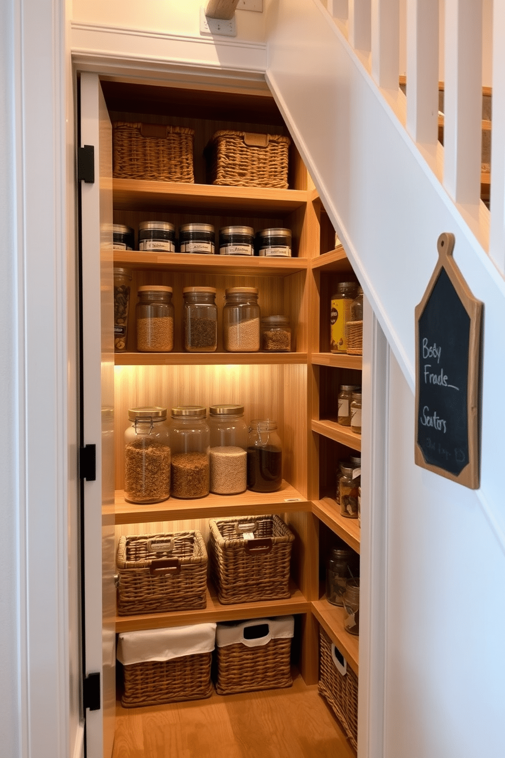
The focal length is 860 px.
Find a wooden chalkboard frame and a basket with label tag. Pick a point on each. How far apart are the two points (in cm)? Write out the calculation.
Wooden chalkboard frame: pixel (473, 363), depth ≈ 133.5 cm
Basket with label tag: pixel (251, 558), depth ≈ 250.8 cm
Gap in the image plane ≈ 65.0 cm
Depth gap = 250.8 - 133.5 = 117.3 cm
Straight-line distance = sqrt(gap in the image plane^2 + depth gap^2) = sqrt(65.0^2 + 117.3^2) = 134.1 cm
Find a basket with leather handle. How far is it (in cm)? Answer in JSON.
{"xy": [161, 573], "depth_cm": 243.2}
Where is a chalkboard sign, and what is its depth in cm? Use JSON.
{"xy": [449, 372], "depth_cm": 138.1}
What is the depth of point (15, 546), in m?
1.75
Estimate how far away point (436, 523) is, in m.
1.58
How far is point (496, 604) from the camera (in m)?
1.44
